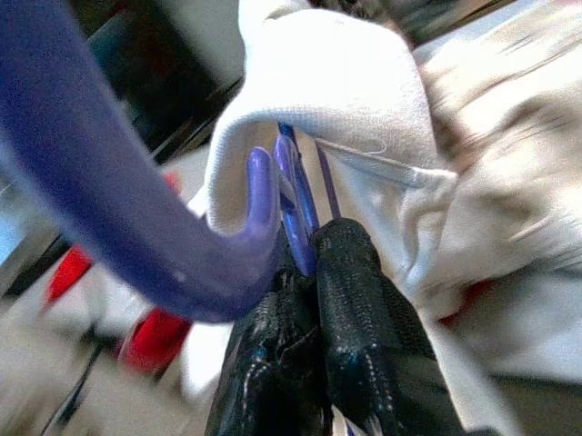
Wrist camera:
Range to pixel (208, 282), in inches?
2.4 inches

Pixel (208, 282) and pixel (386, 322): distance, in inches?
1.2 inches

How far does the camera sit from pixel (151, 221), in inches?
2.2 inches

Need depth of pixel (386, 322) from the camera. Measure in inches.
2.3 inches

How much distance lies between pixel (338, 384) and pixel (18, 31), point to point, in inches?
2.6 inches

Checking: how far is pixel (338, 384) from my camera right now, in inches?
2.2 inches

